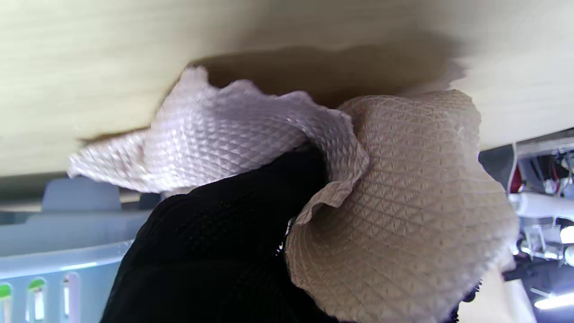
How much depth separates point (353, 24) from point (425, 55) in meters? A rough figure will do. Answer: 0.02
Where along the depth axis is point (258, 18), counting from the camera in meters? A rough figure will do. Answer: 0.06
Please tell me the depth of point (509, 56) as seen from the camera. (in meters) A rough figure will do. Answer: 0.10
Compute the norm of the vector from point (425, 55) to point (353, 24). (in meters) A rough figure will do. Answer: 0.04
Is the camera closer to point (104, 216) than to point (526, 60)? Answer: No
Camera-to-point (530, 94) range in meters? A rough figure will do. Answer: 0.16
